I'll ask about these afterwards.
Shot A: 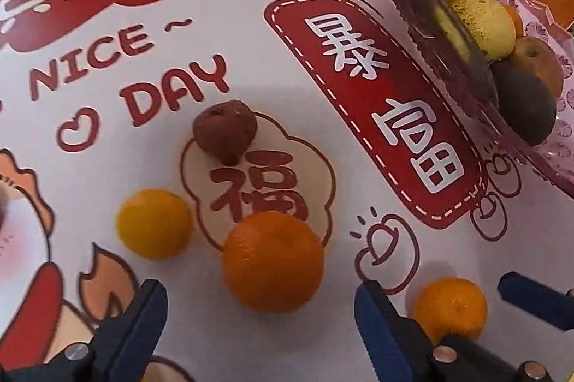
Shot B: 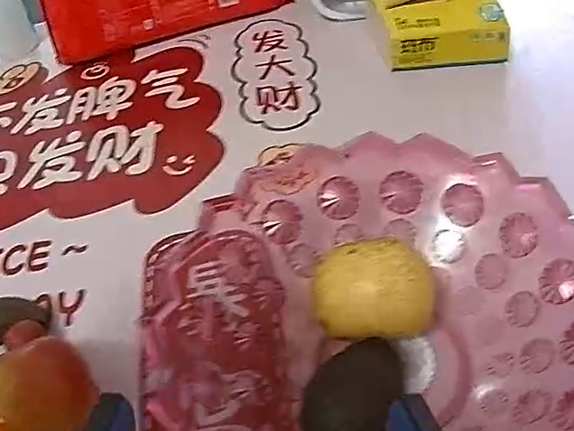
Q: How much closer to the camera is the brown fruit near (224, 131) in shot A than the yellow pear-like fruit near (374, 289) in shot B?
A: 5.3 inches
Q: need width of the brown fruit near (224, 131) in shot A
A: 1.2 inches
